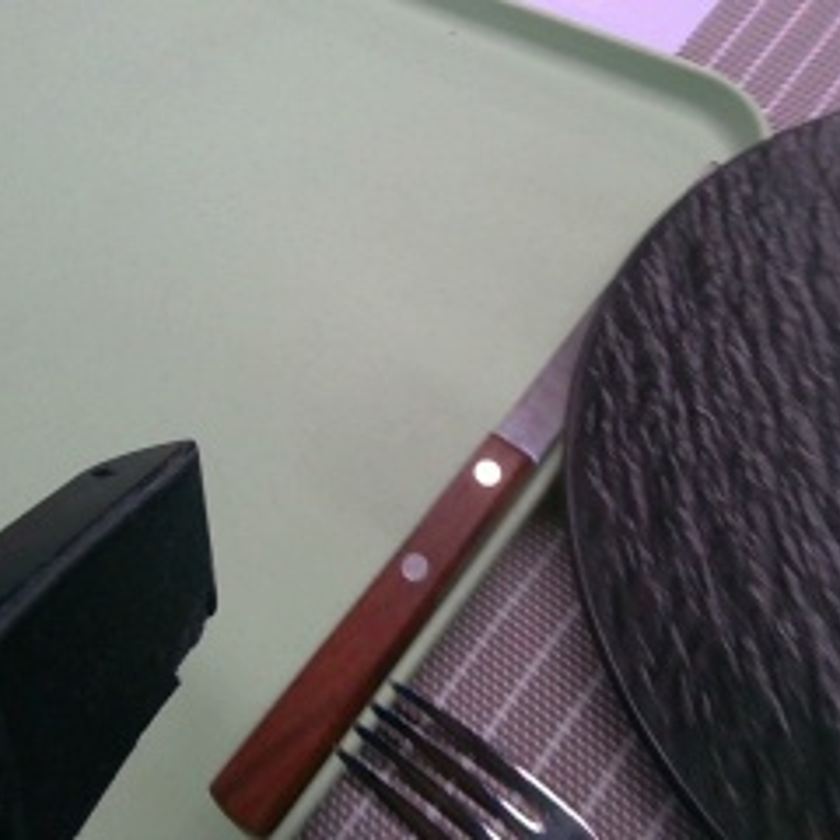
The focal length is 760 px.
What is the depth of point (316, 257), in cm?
22.6
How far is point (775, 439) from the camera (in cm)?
16.9
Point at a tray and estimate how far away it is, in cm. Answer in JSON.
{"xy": [243, 225], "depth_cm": 23.4}
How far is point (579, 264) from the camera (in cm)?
21.5
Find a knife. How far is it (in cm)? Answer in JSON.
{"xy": [264, 778], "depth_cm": 15.7}
